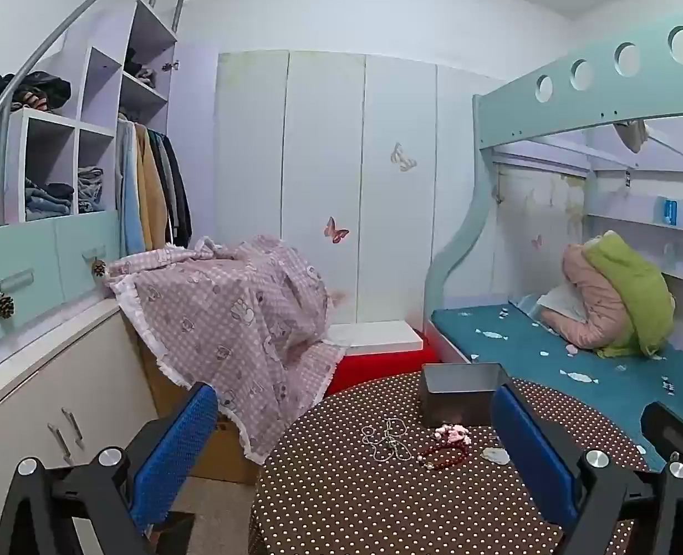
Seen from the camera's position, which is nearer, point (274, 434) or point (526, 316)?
point (274, 434)

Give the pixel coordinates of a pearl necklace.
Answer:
(387,436)

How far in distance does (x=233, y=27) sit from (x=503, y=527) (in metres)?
2.132

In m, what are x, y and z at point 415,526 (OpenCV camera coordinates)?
(0.079, 0.275, 0.296)

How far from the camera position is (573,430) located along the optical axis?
41.3 cm

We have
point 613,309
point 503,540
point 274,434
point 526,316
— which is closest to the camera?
point 503,540

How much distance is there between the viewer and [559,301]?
1468 mm

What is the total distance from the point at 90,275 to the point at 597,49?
1.782 m

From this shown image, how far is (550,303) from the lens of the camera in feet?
4.960

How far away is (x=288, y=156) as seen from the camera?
5.277ft

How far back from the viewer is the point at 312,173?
1.641 metres

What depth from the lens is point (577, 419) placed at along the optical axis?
0.437 metres

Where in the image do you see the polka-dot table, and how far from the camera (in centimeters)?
(411, 543), 27.2 centimeters

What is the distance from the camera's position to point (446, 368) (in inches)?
21.21

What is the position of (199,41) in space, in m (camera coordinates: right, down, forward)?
(-0.769, -1.267, 1.385)

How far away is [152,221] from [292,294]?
2.123ft

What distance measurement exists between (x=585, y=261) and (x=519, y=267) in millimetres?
537

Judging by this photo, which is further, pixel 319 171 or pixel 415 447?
pixel 319 171

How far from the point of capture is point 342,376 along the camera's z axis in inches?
58.97

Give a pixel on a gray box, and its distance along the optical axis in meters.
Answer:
(460, 393), 0.462 meters
